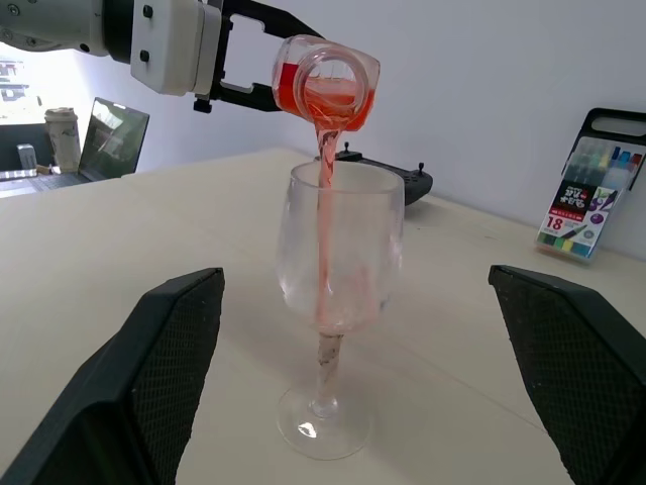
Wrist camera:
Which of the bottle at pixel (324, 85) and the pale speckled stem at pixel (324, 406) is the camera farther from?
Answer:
the pale speckled stem
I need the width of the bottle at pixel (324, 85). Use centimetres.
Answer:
5.7 cm
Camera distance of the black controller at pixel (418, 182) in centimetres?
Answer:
58.3 cm
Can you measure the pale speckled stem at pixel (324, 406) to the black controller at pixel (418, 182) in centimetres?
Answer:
39.7 cm
